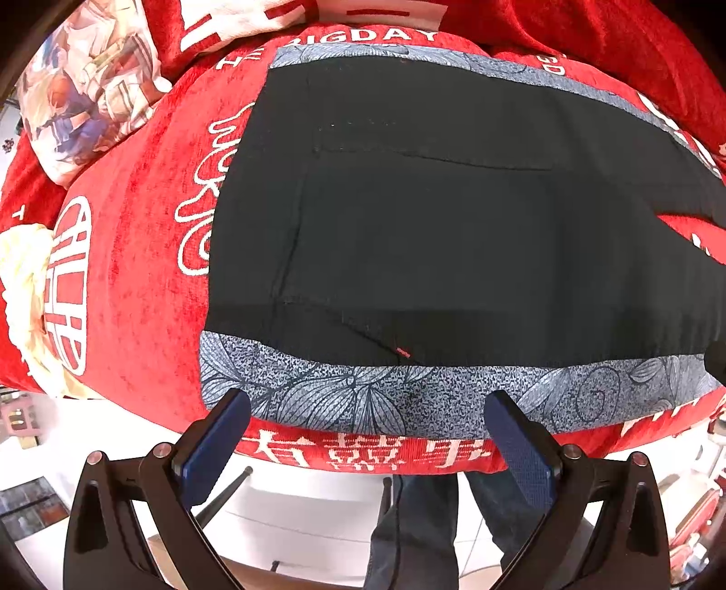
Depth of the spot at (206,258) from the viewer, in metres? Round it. around 0.18 metres
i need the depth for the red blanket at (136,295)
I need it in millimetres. around 190 millimetres
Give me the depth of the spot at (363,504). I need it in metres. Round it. around 0.65 metres
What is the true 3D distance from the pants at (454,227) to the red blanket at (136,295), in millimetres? around 265 millimetres
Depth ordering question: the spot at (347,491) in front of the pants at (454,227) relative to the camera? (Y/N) N
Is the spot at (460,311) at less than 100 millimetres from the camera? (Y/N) N
